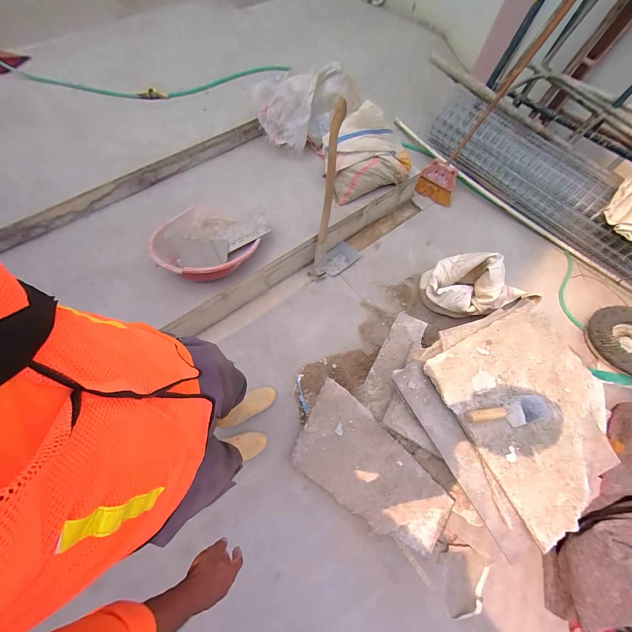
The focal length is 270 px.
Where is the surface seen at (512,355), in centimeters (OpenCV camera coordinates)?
(69.9, 13.9, 94.7)

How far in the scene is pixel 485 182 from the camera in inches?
63.10

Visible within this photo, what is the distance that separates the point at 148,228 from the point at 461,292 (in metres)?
1.634

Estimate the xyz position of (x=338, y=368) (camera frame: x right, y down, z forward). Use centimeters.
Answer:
(11.0, 25.1, 127.1)

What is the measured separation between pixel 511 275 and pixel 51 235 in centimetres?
238.6

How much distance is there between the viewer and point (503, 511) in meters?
0.786

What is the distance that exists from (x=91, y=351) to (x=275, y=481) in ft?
3.442

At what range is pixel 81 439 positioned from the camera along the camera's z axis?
0.238m

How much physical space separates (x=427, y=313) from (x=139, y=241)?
1.549 meters

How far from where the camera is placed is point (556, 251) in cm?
155.4

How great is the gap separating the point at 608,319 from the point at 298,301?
160.0cm

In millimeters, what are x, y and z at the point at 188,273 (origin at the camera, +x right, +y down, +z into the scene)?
(-513, -169, 1070)

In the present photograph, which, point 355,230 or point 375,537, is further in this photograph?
point 355,230

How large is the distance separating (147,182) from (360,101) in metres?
1.196

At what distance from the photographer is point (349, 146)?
127.9cm

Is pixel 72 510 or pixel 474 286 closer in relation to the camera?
pixel 72 510

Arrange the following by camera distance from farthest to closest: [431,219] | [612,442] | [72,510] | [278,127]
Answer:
[431,219] > [278,127] > [612,442] > [72,510]

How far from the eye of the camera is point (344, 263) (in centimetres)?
152.4

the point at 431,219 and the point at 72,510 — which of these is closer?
the point at 72,510

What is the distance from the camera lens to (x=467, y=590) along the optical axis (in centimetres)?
97.2

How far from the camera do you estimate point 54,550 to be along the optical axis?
224mm

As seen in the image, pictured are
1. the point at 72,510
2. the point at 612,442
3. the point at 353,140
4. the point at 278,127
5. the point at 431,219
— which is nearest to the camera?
the point at 72,510

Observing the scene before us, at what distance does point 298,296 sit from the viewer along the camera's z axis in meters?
1.439
